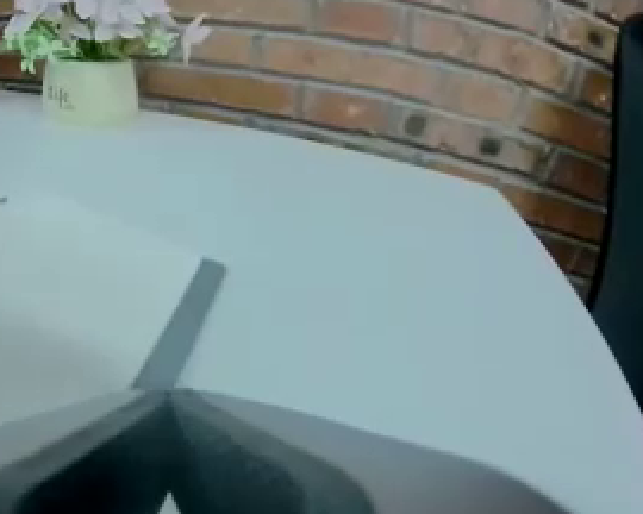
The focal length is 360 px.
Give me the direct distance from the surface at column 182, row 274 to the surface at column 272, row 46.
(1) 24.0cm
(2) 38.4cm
2
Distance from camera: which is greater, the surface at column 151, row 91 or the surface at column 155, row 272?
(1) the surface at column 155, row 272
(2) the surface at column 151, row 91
2
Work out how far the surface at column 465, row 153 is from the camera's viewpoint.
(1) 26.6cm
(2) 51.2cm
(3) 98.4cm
2
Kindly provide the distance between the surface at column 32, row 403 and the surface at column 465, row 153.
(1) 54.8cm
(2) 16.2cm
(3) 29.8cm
1
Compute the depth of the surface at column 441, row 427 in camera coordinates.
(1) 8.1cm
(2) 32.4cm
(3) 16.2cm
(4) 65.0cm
3
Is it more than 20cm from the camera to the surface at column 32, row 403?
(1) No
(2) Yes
1
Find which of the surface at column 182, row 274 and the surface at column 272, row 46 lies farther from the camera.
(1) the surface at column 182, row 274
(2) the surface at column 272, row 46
2
